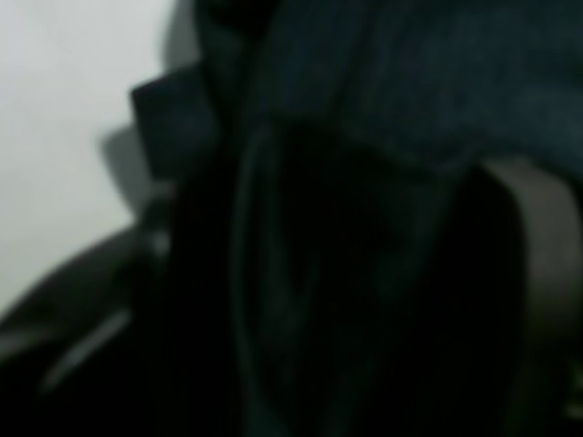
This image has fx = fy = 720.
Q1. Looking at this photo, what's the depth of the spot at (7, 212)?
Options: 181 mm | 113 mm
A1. 113 mm

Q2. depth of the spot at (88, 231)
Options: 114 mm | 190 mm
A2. 114 mm

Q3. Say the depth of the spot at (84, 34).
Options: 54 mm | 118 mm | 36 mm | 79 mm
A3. 118 mm

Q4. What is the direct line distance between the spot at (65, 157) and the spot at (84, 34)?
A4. 20 mm.

